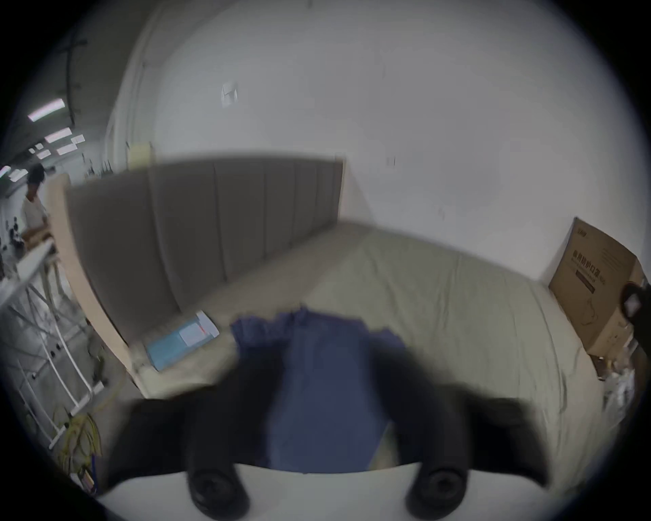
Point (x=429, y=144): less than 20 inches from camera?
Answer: No
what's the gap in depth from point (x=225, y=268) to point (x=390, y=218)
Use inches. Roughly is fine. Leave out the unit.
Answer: 23
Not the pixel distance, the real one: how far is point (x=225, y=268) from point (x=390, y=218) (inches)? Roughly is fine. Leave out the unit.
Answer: 35
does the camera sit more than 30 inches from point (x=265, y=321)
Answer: No
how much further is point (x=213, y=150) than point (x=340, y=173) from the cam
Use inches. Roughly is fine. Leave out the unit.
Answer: 19
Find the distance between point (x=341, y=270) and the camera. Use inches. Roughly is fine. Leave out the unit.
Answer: 23
